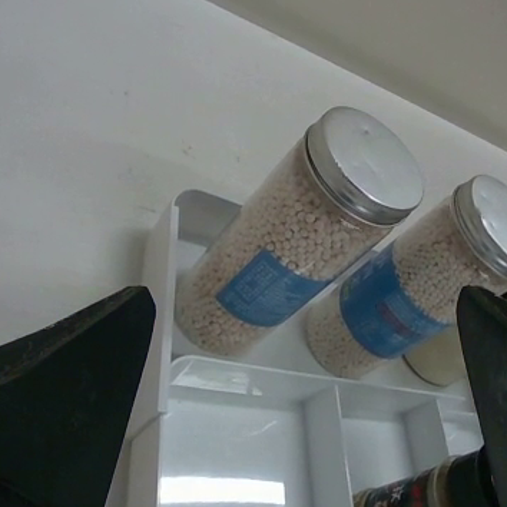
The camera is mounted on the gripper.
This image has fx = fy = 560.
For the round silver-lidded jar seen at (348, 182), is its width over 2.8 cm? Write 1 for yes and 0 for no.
1

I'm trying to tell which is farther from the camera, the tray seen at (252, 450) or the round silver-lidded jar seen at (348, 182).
the tray

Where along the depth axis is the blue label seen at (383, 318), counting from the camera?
roughly 318 mm

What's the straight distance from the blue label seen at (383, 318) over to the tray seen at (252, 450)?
roughly 101 mm

